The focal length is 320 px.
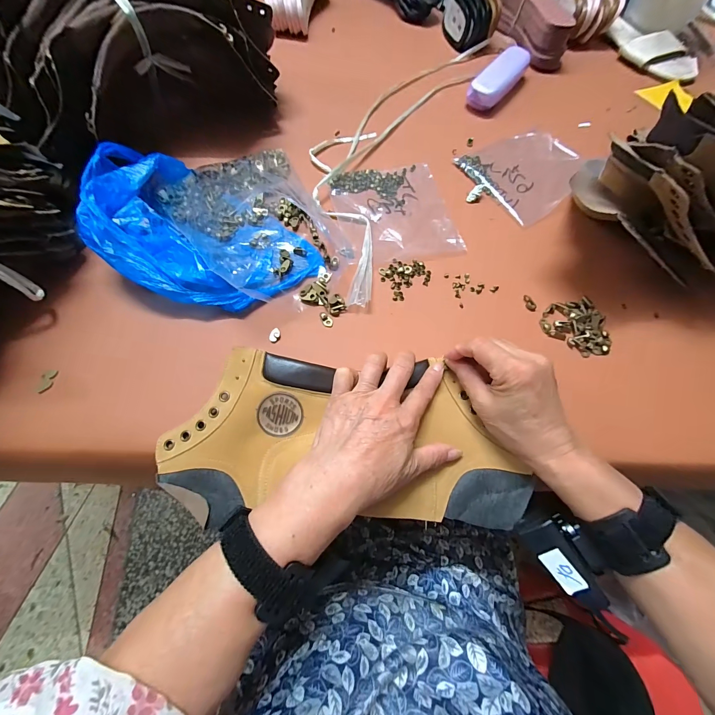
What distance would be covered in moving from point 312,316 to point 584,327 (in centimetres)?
29.0

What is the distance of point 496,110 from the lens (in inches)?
19.44

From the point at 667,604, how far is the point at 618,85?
0.722 meters

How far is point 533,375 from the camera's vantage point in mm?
242

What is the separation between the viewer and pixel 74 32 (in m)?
0.307

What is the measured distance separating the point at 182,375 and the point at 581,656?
0.735m

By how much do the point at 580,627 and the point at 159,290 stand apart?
755 mm

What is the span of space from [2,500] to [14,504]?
43 millimetres

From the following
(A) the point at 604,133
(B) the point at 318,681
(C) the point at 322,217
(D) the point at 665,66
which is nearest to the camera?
(B) the point at 318,681

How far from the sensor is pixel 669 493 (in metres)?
0.639

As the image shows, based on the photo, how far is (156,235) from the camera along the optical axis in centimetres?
32.8

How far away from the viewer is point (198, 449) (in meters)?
0.279

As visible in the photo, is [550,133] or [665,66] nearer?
[550,133]

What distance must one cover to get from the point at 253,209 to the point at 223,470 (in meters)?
0.299

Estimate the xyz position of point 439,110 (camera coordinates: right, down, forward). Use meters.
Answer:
(0.123, -0.368, 0.482)

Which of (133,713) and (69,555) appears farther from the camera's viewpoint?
(69,555)

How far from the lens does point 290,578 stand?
0.645ft

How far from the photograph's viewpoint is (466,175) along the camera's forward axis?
0.436m

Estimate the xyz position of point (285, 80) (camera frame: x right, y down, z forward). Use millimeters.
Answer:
(-112, -432, 505)

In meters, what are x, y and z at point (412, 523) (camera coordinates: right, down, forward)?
(0.068, 0.207, 0.404)

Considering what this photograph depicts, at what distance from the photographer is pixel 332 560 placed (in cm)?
43.3

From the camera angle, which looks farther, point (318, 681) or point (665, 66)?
point (665, 66)

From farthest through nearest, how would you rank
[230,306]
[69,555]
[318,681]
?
[69,555] > [230,306] > [318,681]
